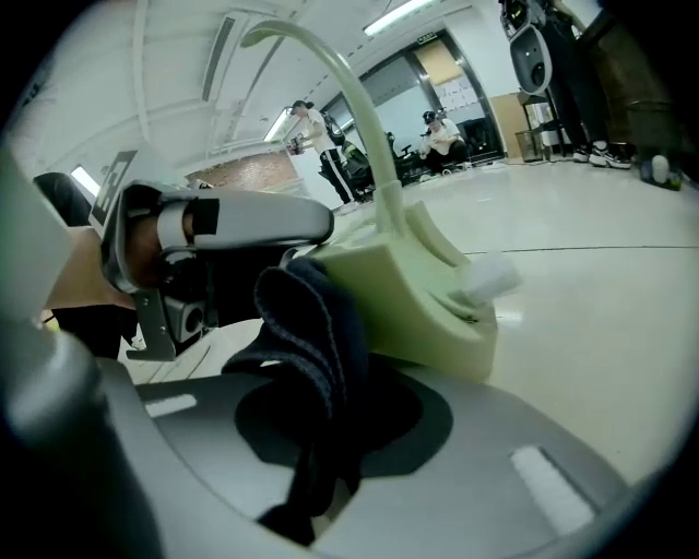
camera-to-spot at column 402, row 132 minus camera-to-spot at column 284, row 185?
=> 61cm.
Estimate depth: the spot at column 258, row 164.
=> 372cm.
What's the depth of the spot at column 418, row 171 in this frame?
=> 297cm.
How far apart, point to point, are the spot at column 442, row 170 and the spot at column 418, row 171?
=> 100cm.
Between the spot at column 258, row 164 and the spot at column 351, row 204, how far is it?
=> 377cm.
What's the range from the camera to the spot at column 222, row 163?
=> 305cm.
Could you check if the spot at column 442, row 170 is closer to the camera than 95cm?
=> No.
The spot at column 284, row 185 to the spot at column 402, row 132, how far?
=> 259cm.
